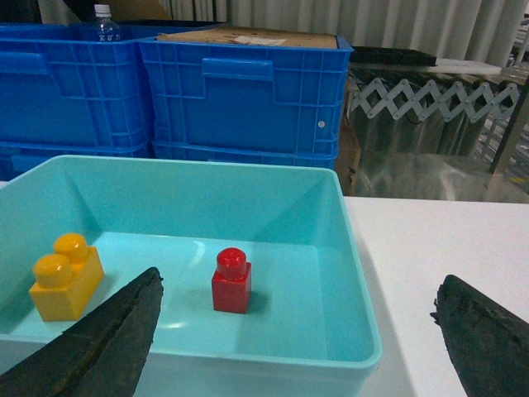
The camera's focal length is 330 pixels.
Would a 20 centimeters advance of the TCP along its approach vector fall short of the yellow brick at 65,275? No
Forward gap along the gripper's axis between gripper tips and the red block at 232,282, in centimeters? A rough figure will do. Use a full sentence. Moving straight along its axis, the tool tip reaches the level of the red block at 232,282 after 14 centimeters.
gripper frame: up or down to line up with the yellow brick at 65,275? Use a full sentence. For pointing at the yellow brick at 65,275, the required vertical shift in the gripper's frame is down.
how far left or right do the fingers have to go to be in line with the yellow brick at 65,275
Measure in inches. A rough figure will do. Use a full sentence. The side offset from the fingertips to the yellow brick at 65,275 works out to 7 inches to the left.
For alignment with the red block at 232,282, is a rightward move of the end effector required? No
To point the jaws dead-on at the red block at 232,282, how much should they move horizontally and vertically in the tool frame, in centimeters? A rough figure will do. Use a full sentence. The alignment correction needed for the red block at 232,282 in the gripper's own frame is 4 centimeters to the left and 13 centimeters down.
